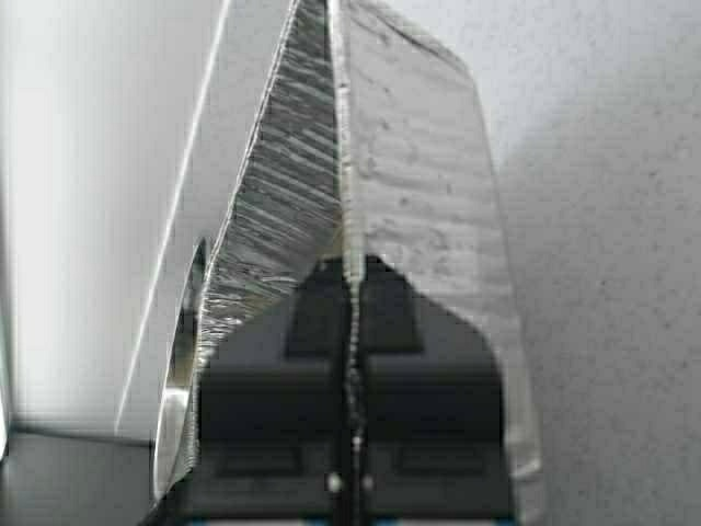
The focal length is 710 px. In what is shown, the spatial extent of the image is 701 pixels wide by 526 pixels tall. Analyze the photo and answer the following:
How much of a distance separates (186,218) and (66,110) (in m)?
0.17

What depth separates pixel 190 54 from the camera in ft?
1.81

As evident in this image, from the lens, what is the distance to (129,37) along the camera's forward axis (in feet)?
1.82

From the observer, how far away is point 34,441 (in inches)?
54.35

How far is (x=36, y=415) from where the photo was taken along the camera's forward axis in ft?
4.72

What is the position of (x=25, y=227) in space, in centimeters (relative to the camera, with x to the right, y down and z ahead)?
(-41.8, -2.1, 83.1)

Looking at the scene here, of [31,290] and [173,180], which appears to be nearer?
[173,180]

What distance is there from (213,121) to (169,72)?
5.5cm

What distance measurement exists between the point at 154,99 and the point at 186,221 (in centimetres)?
17.8

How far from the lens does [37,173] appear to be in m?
0.73

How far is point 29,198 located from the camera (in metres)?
0.77

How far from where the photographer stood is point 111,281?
37.67 inches

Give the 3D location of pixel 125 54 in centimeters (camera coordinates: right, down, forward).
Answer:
(-20.6, -15.5, 57.0)

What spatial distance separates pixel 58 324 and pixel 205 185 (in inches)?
21.48

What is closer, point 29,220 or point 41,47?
point 41,47

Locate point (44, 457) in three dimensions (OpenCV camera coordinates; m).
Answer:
(-0.647, 0.410, 1.359)

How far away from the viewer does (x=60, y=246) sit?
871 millimetres

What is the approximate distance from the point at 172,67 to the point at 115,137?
13.2cm

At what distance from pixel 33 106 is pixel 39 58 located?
0.236ft

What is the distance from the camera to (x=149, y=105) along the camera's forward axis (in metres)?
0.63

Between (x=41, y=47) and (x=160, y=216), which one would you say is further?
(x=160, y=216)
